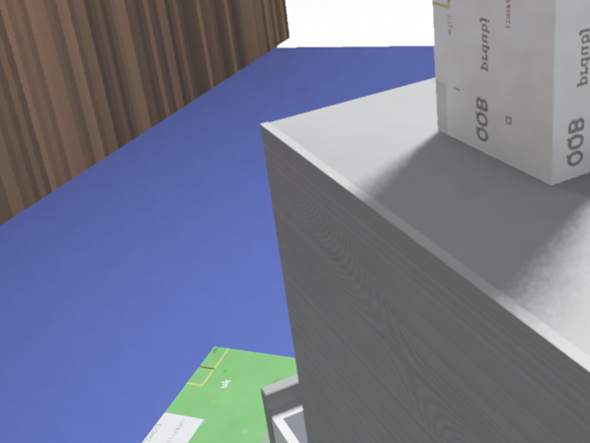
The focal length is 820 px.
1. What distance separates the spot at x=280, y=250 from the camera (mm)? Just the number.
538
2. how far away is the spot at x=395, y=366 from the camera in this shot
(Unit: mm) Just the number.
412
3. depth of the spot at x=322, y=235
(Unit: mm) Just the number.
455
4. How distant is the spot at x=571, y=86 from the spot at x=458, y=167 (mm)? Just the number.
71
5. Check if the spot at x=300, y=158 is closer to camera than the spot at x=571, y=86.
no
